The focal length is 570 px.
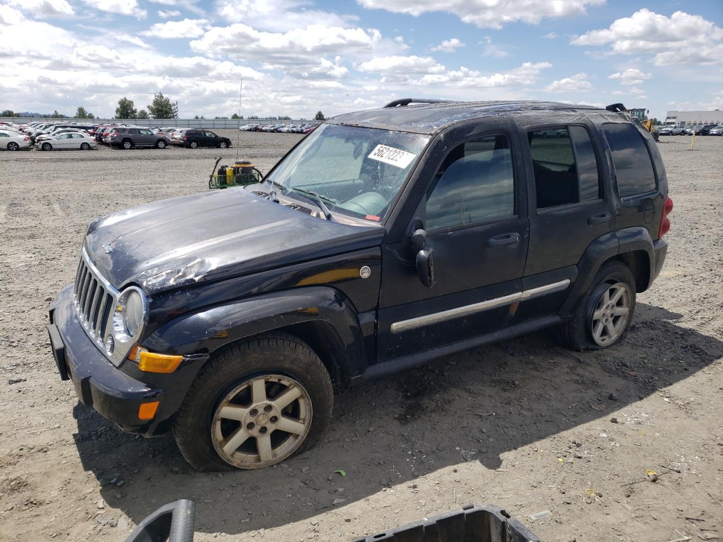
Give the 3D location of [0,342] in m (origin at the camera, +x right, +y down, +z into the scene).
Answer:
(-3.13, 0.62, 4.91)

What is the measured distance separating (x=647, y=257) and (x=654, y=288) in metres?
1.94

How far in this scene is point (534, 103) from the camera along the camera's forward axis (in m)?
4.66

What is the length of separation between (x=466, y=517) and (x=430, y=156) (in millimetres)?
2224

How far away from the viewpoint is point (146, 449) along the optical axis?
353 cm

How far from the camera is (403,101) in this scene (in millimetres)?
5062

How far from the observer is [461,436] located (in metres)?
3.72

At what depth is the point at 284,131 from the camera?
227ft

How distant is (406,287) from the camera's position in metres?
3.53

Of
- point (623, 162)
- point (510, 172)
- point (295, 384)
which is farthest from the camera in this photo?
point (623, 162)

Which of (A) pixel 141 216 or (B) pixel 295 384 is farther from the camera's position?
(A) pixel 141 216

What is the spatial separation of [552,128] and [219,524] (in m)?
3.50

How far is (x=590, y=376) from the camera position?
15.0ft

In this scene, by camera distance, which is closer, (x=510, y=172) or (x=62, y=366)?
(x=62, y=366)

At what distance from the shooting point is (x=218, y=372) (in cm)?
297

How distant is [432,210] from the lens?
11.8 ft

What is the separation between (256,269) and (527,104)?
2768 mm

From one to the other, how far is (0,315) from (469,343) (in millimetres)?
4539

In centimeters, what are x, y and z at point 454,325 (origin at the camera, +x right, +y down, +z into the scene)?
(63, 37, 384)

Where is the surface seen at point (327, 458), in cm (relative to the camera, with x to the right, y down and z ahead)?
(-21, 115, 347)

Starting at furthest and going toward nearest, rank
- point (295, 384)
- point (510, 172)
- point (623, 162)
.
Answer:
1. point (623, 162)
2. point (510, 172)
3. point (295, 384)

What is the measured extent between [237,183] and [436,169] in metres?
9.36

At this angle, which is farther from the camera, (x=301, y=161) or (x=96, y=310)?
(x=301, y=161)
